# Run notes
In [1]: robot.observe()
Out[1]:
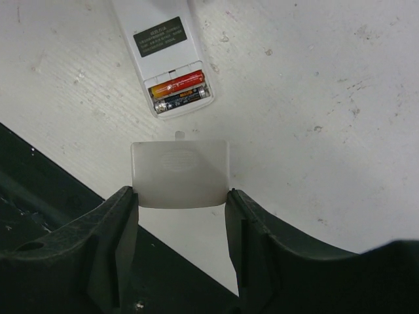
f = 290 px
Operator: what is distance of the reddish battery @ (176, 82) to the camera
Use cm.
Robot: 22.2 cm
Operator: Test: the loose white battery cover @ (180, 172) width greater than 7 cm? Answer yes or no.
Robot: no
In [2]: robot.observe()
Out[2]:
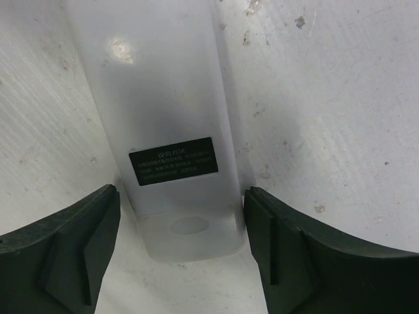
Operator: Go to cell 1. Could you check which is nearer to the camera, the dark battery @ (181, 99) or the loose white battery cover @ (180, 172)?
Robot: the loose white battery cover
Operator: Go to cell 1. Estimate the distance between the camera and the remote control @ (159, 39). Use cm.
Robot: 21.1 cm
